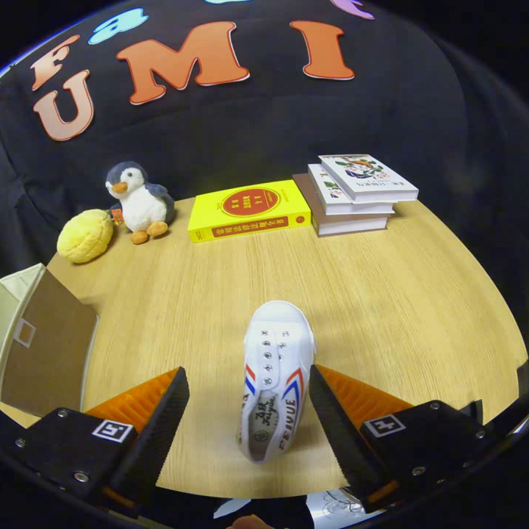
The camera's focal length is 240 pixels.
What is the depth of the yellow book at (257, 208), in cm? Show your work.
True span ~ 26.4 cm
Edge pixels: (189, 219), (305, 201)
Span in the image = sqrt((305 - 189)**2 + (219 - 201)**2) = 117 px
Depth = focal length * true span / span in the image = 240 * 26.4 / 117 = 54.2 cm
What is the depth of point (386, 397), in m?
0.09
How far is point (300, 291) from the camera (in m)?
0.37
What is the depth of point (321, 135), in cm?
56.5
